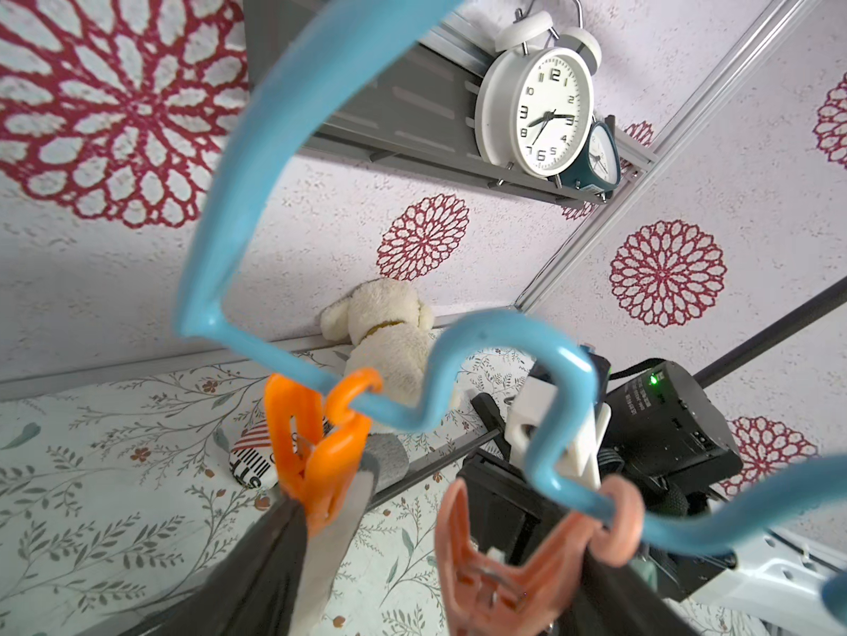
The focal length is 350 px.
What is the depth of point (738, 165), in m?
0.676
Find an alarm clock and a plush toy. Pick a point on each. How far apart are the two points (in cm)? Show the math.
Alarm clock: pixel (533, 102), depth ≈ 33.8 cm
Plush toy: pixel (381, 316), depth ≈ 54.2 cm
Offset across the image ≈ 26.0 cm
Depth offset = 54.2 - 33.8 = 20.4 cm
Straight-line distance = √(offset across the image² + depth offset²) = √(26.0² + 20.4²) = 33.0 cm
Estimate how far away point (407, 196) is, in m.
0.496
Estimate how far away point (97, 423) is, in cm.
35.5
